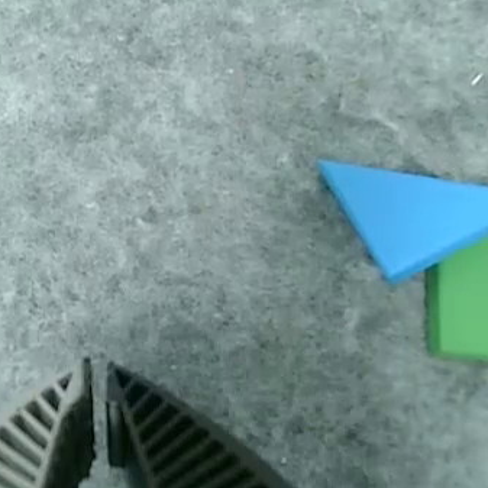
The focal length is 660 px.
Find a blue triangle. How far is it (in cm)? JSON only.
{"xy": [417, 216], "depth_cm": 13.6}
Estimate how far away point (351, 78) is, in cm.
15.7
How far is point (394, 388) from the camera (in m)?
0.141
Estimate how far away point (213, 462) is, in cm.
9.8
